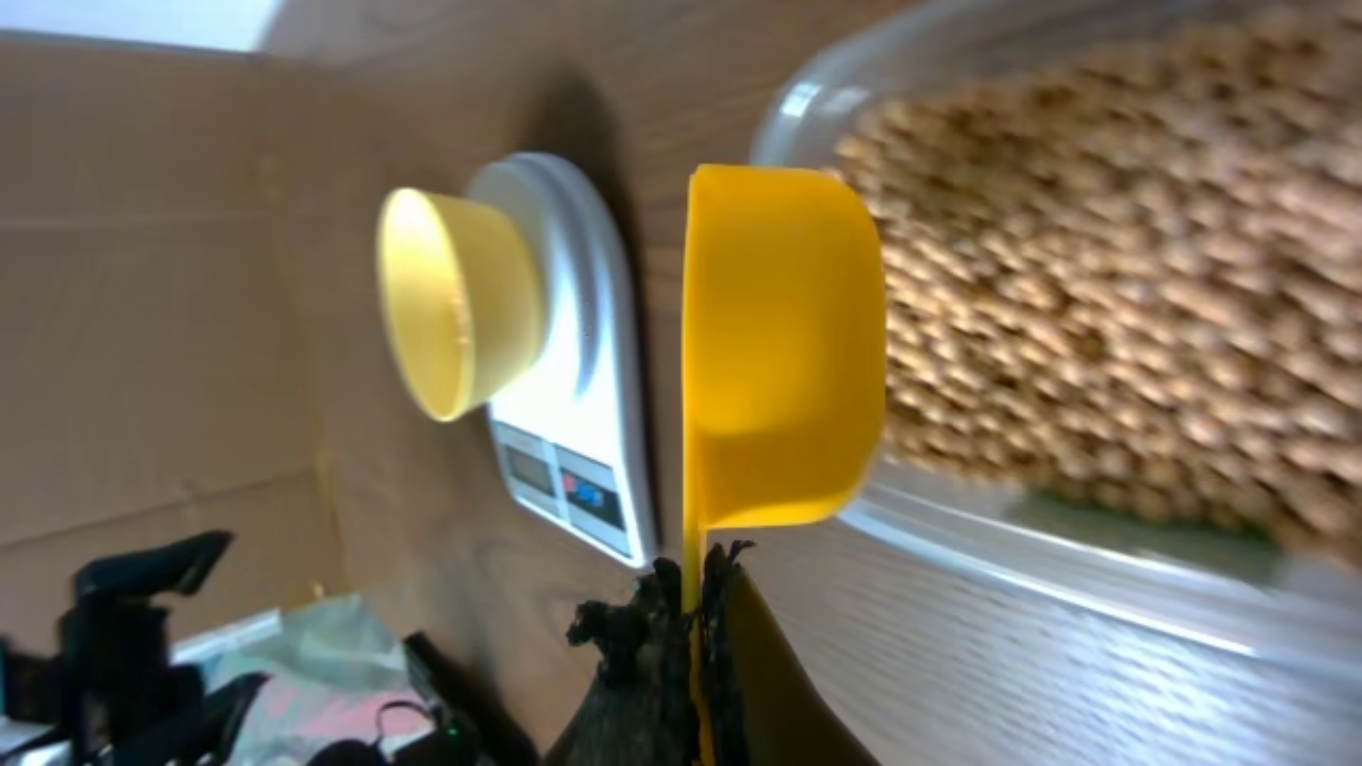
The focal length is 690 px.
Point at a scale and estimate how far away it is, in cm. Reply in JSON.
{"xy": [565, 413], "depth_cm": 37.6}
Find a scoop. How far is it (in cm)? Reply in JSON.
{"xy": [782, 305], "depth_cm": 10.1}
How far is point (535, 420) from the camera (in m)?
0.412
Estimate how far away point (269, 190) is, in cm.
96.9
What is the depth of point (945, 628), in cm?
24.2
